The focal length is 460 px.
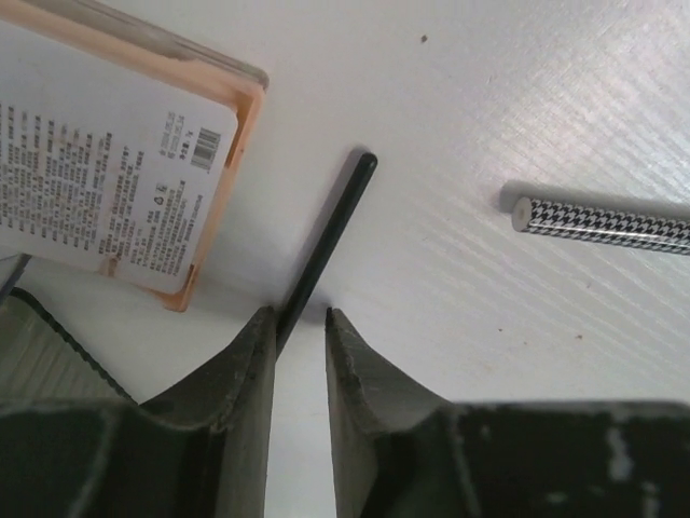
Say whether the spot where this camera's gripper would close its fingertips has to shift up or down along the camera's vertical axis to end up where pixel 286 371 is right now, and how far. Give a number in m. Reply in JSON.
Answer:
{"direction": "down", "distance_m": 0.023}

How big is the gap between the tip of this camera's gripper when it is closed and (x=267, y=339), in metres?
0.03

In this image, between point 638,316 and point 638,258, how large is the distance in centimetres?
2.8

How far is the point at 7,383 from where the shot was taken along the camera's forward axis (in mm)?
115

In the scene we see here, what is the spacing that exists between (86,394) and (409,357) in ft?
0.36

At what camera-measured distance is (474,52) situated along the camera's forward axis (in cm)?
10.1

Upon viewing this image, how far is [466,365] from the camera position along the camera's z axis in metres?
0.17

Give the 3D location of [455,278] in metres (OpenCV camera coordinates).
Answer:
(0.033, 0.006, 0.144)

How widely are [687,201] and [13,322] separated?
0.19m

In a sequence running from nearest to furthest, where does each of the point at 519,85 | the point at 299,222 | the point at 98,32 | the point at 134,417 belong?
the point at 134,417
the point at 98,32
the point at 519,85
the point at 299,222

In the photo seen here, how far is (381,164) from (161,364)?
107 millimetres

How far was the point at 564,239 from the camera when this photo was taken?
13.6 centimetres

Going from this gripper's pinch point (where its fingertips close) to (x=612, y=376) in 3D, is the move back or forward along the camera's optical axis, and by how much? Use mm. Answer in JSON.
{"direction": "forward", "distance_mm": 33}

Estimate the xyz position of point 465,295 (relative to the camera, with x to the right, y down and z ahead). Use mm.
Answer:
(37, 11, 148)

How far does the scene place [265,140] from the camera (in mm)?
110

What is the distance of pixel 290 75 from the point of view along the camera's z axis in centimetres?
10.0

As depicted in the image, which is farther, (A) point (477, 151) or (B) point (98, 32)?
(A) point (477, 151)

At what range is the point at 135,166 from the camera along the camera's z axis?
0.329 feet

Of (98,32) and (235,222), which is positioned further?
(235,222)

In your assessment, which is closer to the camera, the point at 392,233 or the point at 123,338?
the point at 392,233

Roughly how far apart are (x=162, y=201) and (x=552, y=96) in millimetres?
93

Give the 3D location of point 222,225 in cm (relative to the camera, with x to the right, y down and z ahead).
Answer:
(-3.4, -0.9, 12.5)

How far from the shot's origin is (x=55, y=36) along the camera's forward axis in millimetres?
82

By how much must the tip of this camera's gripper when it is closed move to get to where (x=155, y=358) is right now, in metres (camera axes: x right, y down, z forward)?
(-0.053, 0.017, 0.011)

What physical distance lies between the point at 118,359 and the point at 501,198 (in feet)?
0.45

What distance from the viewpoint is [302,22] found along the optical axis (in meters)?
0.09

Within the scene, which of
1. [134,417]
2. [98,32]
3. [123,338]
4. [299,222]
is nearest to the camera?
[134,417]
